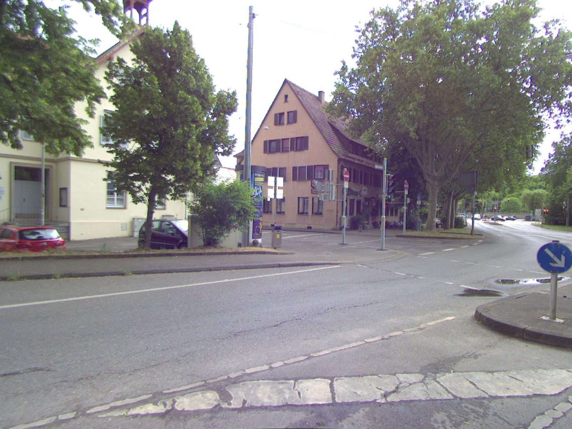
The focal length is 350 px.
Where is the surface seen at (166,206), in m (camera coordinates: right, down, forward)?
(-8.44, -0.53, 25.22)

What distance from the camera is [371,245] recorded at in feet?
55.8

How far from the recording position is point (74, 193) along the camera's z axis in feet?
68.8

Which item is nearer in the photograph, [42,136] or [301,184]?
[42,136]

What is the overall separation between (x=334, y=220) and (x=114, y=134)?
23.7 m

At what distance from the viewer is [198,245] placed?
38.6 ft

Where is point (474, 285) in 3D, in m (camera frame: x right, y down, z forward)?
(4.27, 1.54, 7.82)

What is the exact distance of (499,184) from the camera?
4786 cm

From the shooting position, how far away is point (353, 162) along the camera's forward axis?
117 feet

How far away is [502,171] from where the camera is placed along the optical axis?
40231mm

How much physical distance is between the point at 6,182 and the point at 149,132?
14.5 meters

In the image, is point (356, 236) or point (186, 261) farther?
point (356, 236)

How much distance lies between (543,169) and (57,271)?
8838cm

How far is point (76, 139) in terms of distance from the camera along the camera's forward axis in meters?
13.1

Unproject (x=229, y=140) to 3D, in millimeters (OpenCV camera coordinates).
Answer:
(-1856, -2341, 11675)

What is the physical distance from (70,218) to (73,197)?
3.93ft

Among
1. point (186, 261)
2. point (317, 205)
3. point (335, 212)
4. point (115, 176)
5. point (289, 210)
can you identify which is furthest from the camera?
point (317, 205)

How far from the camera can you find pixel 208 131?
11.3 metres

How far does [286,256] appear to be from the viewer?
10909mm

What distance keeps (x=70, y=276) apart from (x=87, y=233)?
15.7 meters

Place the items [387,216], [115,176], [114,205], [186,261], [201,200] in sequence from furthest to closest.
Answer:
[387,216] → [114,205] → [201,200] → [115,176] → [186,261]

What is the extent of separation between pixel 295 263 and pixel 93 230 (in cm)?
1654

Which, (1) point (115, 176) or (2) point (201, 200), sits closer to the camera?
(1) point (115, 176)
